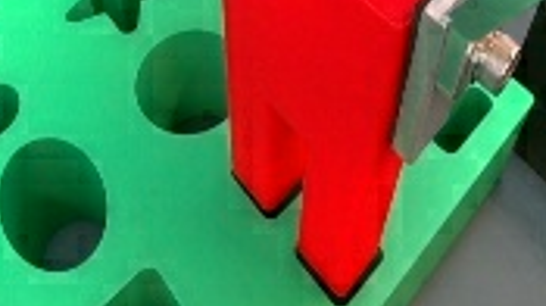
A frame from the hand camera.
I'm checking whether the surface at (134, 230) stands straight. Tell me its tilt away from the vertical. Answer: 89 degrees
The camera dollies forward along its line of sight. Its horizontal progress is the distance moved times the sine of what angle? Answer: 38 degrees
